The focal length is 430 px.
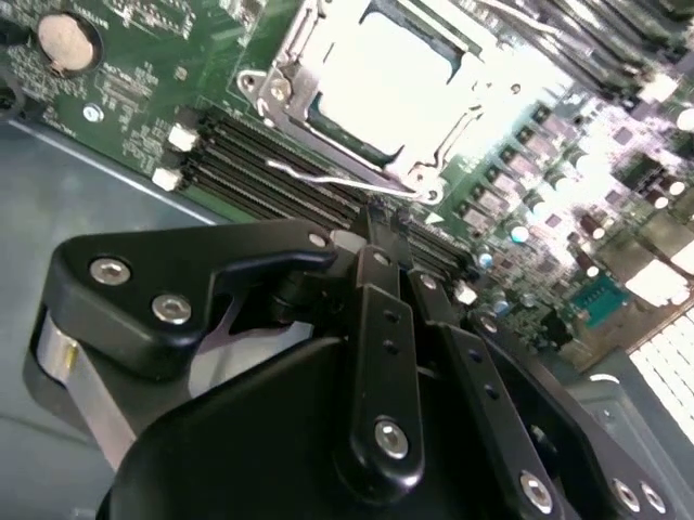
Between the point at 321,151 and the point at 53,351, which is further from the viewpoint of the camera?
the point at 321,151

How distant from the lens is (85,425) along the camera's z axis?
0.077 meters

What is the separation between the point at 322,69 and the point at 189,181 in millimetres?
75

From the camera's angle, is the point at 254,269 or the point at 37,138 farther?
the point at 37,138

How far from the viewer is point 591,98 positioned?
17.6 centimetres

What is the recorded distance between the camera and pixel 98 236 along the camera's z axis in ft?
0.255

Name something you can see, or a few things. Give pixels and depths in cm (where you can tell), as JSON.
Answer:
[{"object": "raised wire lever", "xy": [326, 179]}, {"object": "cpu cover", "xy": [374, 98], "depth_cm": 17.0}]

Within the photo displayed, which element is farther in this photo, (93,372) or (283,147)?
(283,147)

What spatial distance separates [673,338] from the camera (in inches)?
7.42

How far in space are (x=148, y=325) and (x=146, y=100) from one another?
0.147m

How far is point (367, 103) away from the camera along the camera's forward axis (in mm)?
172

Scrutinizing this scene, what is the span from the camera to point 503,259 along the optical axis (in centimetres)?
21.8

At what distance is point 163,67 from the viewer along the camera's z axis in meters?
0.173

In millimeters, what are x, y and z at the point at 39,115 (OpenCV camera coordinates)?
(-132, -61, 183)

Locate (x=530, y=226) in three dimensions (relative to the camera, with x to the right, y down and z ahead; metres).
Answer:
(0.090, -0.015, 0.208)

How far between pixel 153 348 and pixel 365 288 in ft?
0.155

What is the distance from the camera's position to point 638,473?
8.4cm
